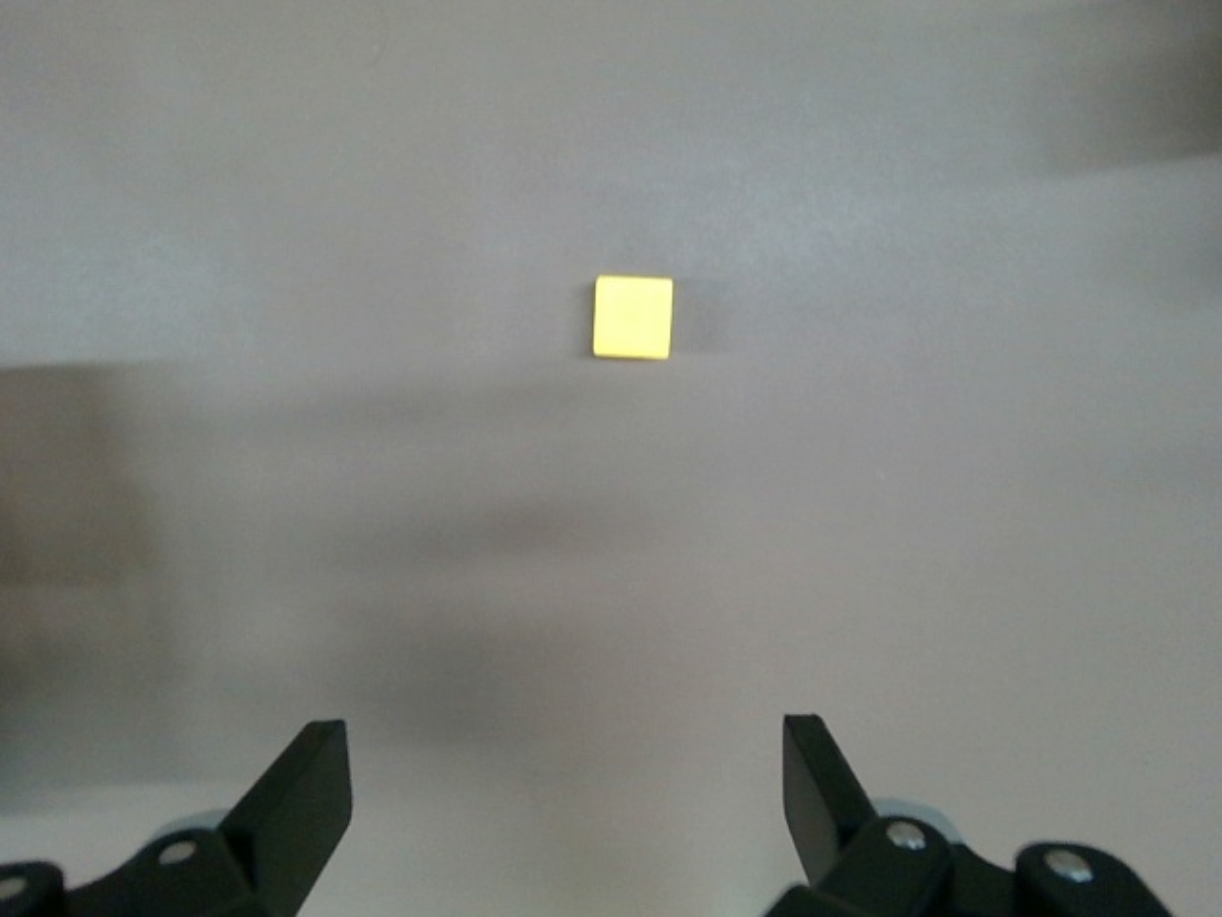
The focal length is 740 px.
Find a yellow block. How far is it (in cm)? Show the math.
Pixel: (634, 306)
Edges: (631, 358), (634, 278)
Span in the image = √((634 − 631)² + (358 − 278)²) = 80 px
Real span ≈ 5.2 cm
Distance from the camera = focal length × real span / span in the image = 740 × 5.2 / 80 = 48.1 cm
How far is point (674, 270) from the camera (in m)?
0.508
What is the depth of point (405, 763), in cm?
60.2
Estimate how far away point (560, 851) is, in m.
0.614
